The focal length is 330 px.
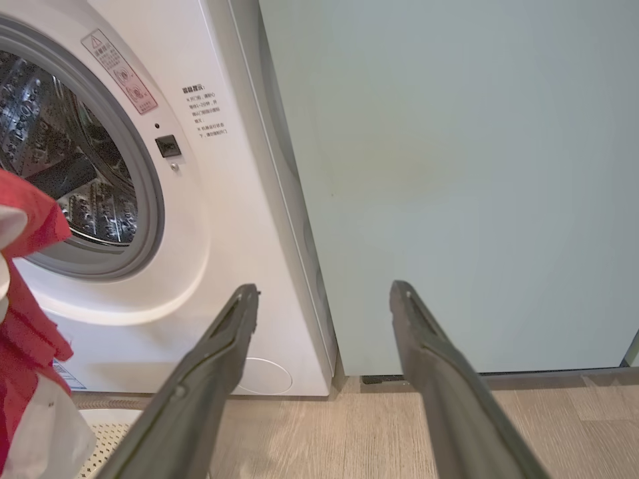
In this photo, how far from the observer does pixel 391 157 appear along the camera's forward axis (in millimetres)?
318

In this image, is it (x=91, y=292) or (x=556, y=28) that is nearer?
(x=556, y=28)

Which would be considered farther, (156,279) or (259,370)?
(259,370)

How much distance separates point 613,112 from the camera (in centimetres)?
27.6

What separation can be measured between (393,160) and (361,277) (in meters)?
0.154

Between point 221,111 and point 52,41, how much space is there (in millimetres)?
178

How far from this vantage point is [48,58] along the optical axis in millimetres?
306

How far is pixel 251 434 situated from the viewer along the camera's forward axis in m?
0.557

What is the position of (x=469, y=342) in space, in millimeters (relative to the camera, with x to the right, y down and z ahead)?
(211, 146, 456)

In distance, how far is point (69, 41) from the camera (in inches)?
11.68

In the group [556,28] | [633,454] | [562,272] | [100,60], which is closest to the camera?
[556,28]

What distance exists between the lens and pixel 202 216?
390mm

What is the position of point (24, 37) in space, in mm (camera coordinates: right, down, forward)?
(-282, -193, 296)

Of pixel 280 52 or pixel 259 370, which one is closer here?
pixel 280 52

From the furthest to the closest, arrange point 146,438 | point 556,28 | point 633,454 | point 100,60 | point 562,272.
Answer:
point 633,454, point 562,272, point 100,60, point 556,28, point 146,438

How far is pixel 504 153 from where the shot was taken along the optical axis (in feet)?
1.002

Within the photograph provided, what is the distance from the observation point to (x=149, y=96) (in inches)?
12.53

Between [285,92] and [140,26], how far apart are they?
131 millimetres

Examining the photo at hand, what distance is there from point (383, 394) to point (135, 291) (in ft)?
1.465

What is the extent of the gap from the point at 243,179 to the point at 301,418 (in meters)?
0.438

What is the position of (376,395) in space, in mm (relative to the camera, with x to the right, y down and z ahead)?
(101, 278, 576)

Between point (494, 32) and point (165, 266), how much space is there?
0.453 metres

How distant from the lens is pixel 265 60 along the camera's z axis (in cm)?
28.9
